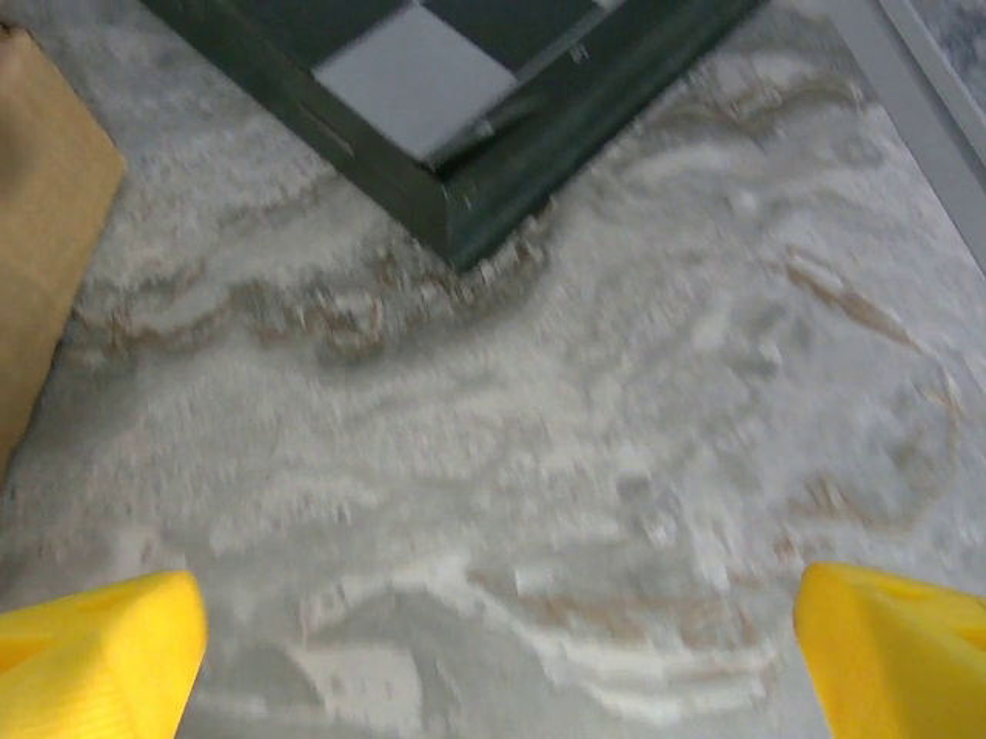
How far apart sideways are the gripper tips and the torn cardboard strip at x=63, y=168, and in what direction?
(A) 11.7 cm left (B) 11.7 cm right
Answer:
A
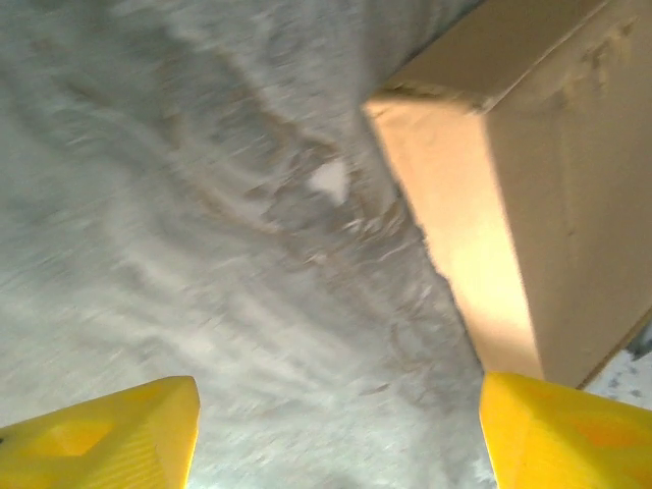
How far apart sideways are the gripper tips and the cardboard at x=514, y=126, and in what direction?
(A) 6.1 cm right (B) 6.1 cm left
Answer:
A
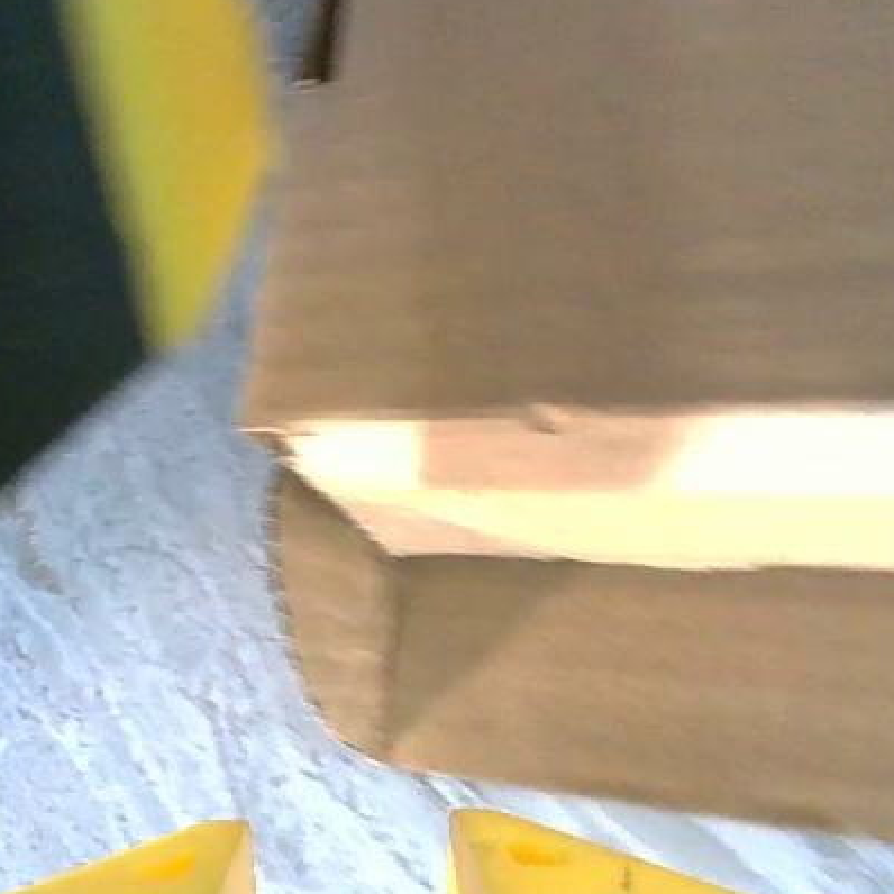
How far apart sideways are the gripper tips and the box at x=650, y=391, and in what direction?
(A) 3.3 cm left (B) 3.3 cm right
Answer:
B
